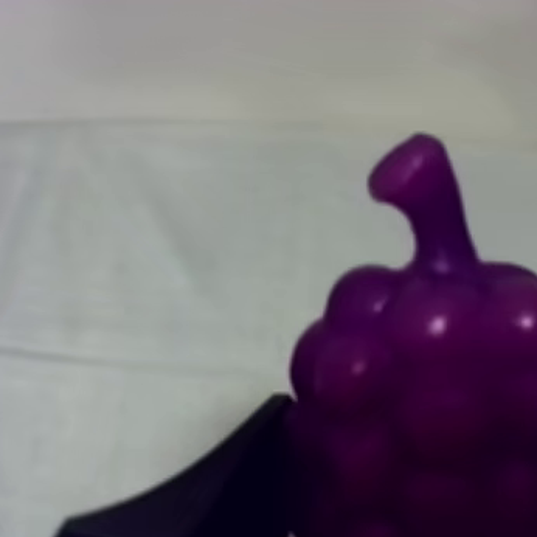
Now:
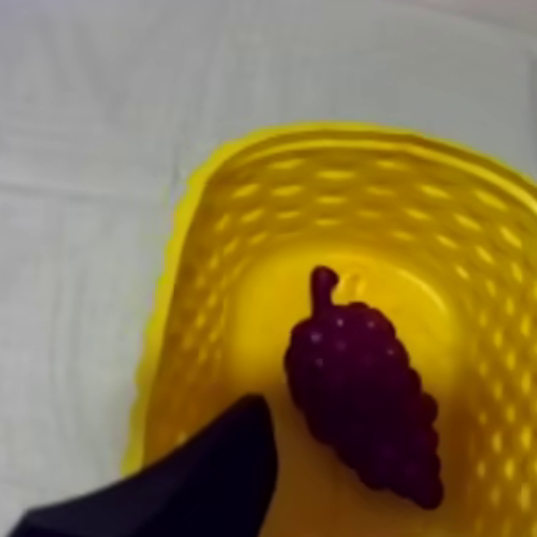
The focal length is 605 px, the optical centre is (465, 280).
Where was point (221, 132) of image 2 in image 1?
[312, 296]
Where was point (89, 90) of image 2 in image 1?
[172, 259]
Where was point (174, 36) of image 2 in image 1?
[247, 195]
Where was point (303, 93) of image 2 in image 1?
[385, 247]
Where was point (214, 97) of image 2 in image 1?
[299, 258]
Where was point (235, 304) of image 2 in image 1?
hidden
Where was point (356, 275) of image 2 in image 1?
hidden
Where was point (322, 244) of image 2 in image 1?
hidden
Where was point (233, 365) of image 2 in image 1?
hidden
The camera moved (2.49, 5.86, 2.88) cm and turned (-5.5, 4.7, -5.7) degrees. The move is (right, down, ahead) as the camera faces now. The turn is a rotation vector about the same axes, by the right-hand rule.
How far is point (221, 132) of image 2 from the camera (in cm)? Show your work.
In image 1: (312, 296)
Lens distortion: too large to triangulate
Estimated depth ≈ 37.0 cm
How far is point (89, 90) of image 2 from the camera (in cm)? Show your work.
In image 1: (172, 259)
Lens distortion: too large to triangulate
Estimated depth ≈ 34.8 cm
